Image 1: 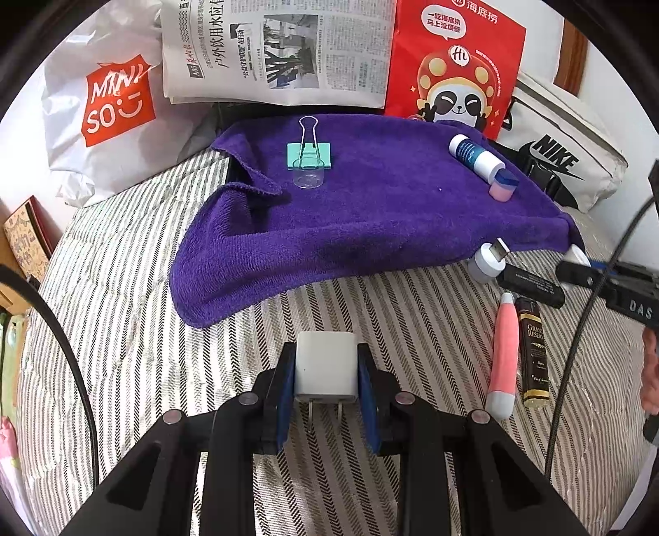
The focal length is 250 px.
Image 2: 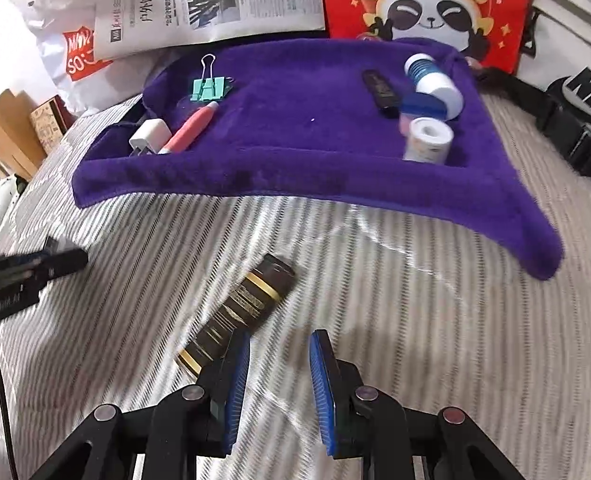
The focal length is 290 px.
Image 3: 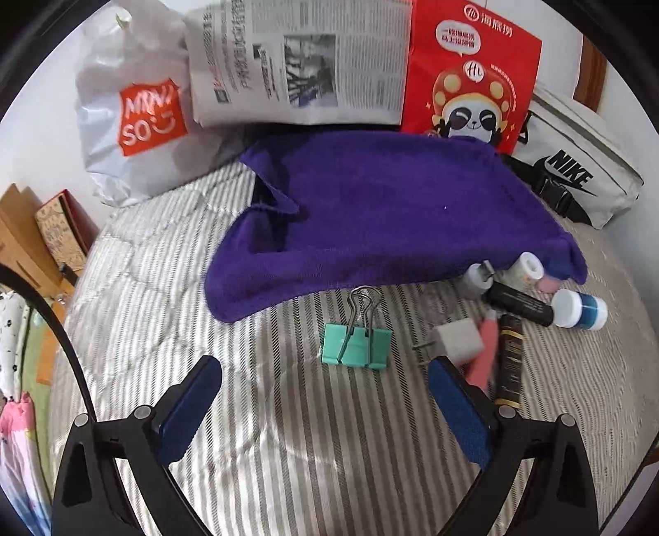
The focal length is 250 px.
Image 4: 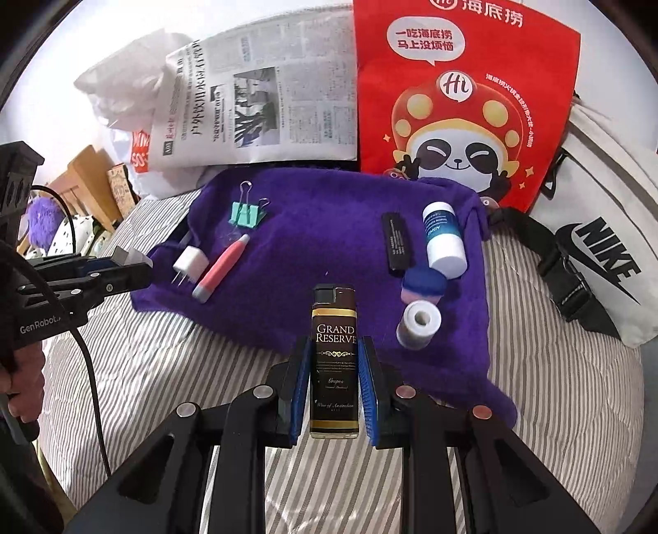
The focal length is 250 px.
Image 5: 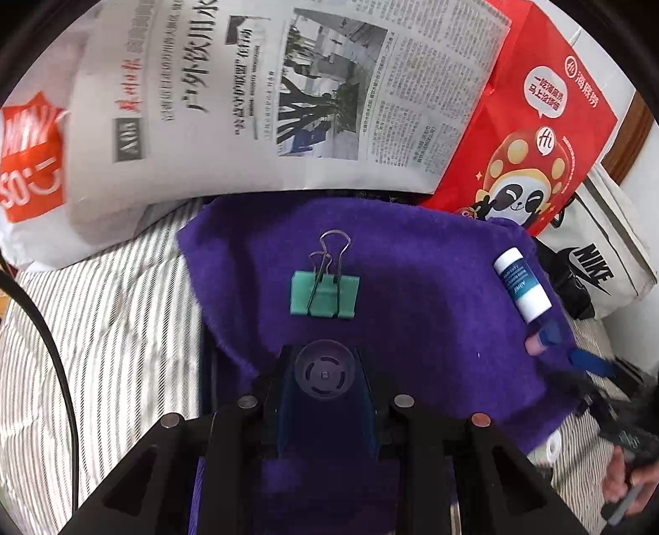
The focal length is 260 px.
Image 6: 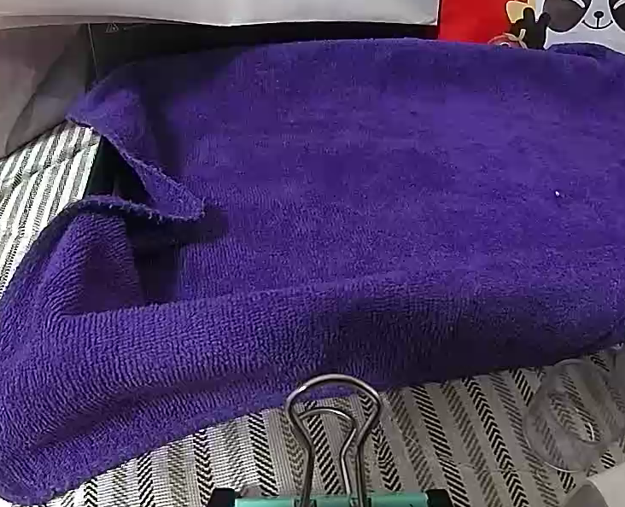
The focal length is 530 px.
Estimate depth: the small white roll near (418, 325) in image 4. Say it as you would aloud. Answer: Seventeen centimetres
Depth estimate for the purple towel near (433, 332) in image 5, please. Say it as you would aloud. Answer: Eighteen centimetres
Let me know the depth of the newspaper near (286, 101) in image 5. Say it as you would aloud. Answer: Thirteen centimetres
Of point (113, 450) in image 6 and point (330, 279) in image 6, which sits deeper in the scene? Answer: Point (330, 279) in image 6
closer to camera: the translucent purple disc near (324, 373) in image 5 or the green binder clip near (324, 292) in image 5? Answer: The translucent purple disc
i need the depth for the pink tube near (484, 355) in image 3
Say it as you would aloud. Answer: Fourteen centimetres
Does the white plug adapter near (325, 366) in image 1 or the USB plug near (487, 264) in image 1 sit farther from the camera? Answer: The USB plug
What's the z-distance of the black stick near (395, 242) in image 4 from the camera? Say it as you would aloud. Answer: Twenty-four centimetres
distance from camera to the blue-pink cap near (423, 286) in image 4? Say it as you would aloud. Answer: Nineteen centimetres
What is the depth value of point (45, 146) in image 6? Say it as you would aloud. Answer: Twenty-eight centimetres
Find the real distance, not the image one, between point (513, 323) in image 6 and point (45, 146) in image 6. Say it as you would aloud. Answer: Twenty-seven centimetres
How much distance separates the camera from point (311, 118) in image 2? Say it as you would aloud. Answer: Twenty-three centimetres
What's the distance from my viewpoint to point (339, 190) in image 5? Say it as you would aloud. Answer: Nineteen centimetres
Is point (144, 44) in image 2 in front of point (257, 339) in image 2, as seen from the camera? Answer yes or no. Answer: No
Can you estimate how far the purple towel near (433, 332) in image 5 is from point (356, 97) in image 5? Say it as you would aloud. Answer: Eighteen centimetres
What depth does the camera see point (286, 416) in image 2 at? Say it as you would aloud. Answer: Twelve centimetres
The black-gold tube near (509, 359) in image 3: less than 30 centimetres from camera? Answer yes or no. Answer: Yes
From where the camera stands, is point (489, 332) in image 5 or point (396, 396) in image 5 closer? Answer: Point (396, 396) in image 5
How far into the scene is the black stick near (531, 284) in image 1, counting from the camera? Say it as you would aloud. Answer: Fifteen centimetres
